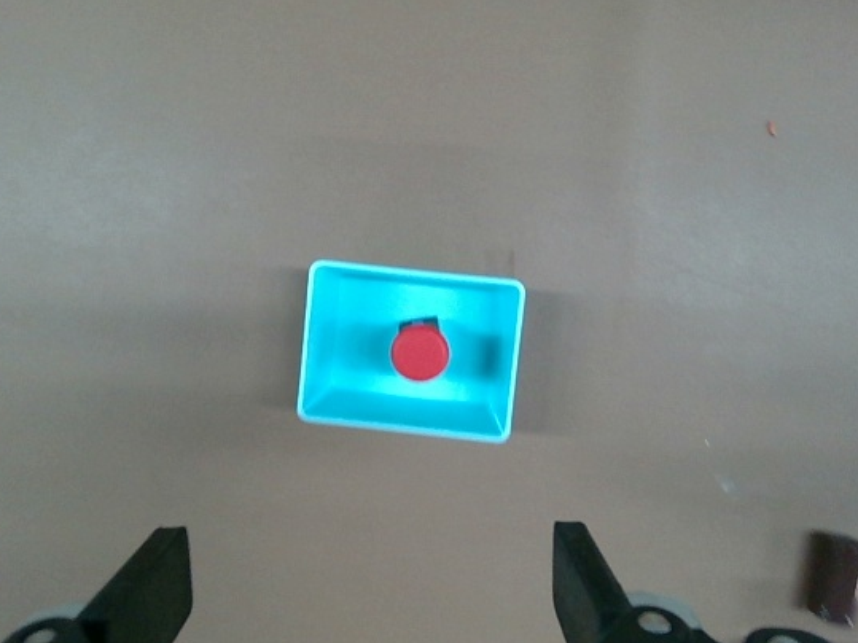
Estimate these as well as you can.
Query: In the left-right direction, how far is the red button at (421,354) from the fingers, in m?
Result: 0.014 m to the right, more or less.
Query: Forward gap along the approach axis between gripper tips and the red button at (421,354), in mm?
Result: Still 249 mm.
